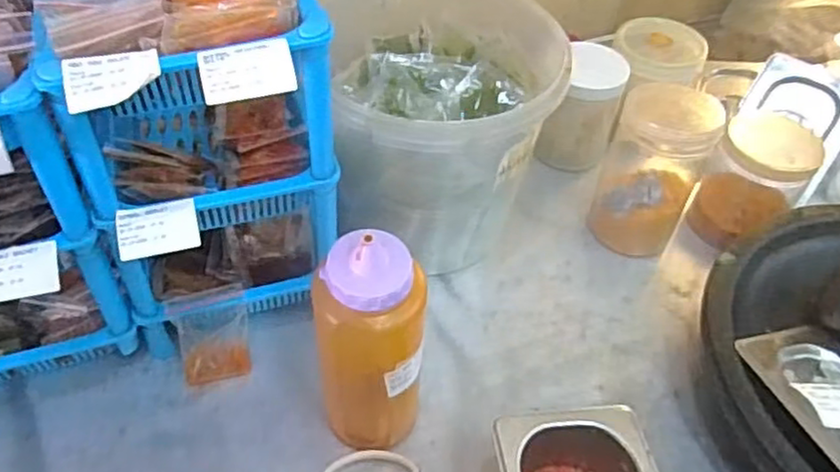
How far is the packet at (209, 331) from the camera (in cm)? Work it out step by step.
Opposite edges: (202, 293), (225, 380)
True span ~ 8.5 cm
Span in the image = sqrt((225 - 202)**2 + (380 - 293)**2) = 90 px
Focal length ~ 670 px
Distance = focal length * true span / span in the image = 670 * 8.5 / 90 = 63.3 cm
